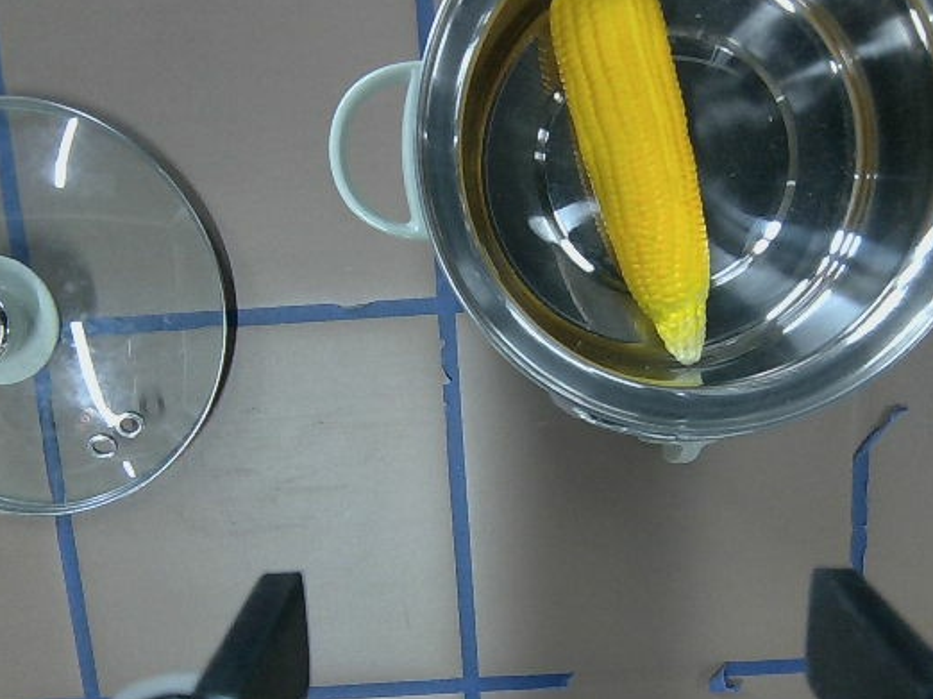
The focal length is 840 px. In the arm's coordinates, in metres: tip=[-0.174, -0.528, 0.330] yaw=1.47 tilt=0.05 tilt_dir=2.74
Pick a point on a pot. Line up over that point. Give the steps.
Pot: pixel (449, 151)
Spot straight below the gripper: (519, 370)
Error right in the image: about -0.030 m
Error up in the image: about 0.107 m
Image right, in the arm's axes = (cos(yaw), sin(yaw)) = (cos(1.47), sin(1.47)) = (0.101, 0.995)
Image up, in the arm's axes = (-sin(yaw), cos(yaw)) = (-0.995, 0.101)
Move = error right * image right + error up * image up = -0.030 * (0.101, 0.995) + 0.107 * (-0.995, 0.101) = (-0.109, -0.019) m
Target = tip + move = (-0.174, -0.528) + (-0.109, -0.019) = (-0.283, -0.547) m
Distance to move = sqrt((-0.109)^2 + (-0.019)^2) = 0.111 m
Lined up to begin with (within 0.02 m)? 0.111 >= 0.02, so no
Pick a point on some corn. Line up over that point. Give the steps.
Corn: pixel (635, 151)
Spot straight below the gripper: (519, 370)
Error right in the image: about 0.050 m
Error up in the image: about 0.110 m
Image right, in the arm's axes = (cos(yaw), sin(yaw)) = (cos(1.47), sin(1.47)) = (0.101, 0.995)
Image up, in the arm's axes = (-sin(yaw), cos(yaw)) = (-0.995, 0.101)
Move = error right * image right + error up * image up = 0.050 * (0.101, 0.995) + 0.110 * (-0.995, 0.101) = (-0.104, 0.061) m
Target = tip + move = (-0.174, -0.528) + (-0.104, 0.061) = (-0.278, -0.467) m
Distance to move = sqrt((-0.104)^2 + 0.061^2) = 0.121 m
Lined up to begin with (within 0.02 m)? 0.121 >= 0.02, so no
